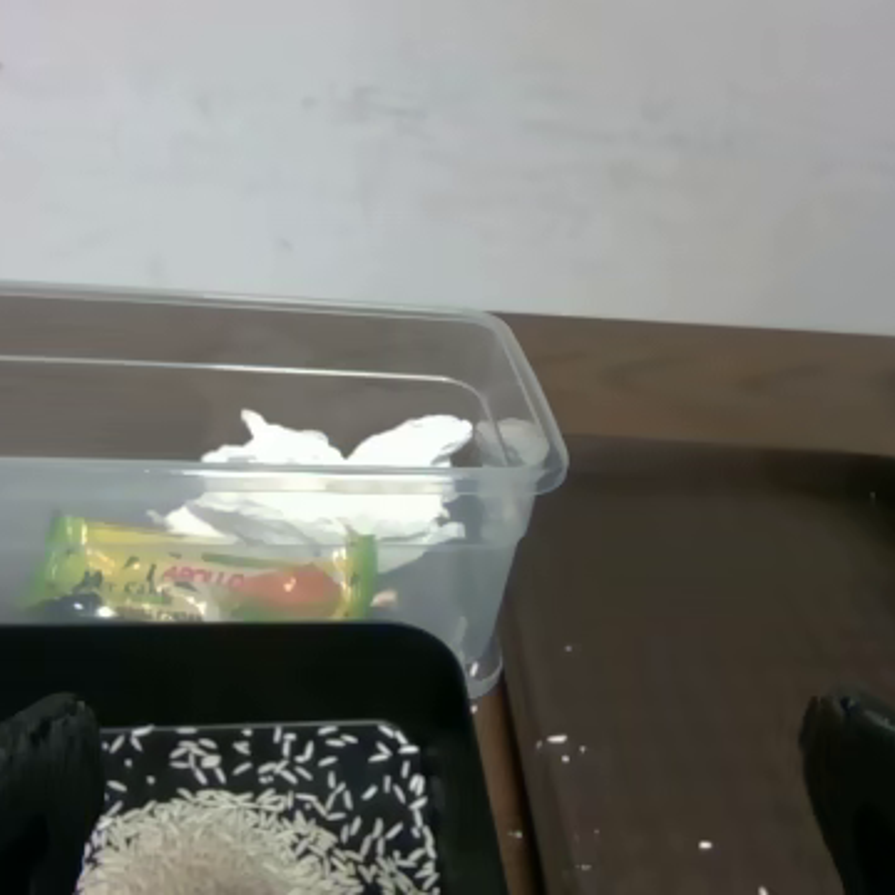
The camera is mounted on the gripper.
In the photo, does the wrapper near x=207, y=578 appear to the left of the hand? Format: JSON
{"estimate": true}

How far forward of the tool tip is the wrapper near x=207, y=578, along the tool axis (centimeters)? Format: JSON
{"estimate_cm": 14.7}

